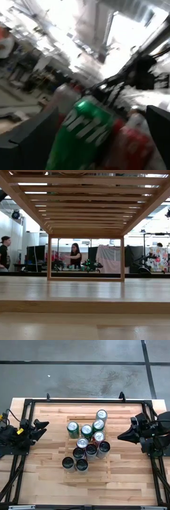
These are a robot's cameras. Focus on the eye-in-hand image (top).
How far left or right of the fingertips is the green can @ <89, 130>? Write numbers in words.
Left one centimetre.
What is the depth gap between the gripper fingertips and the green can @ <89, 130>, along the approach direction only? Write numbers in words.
Eight centimetres.
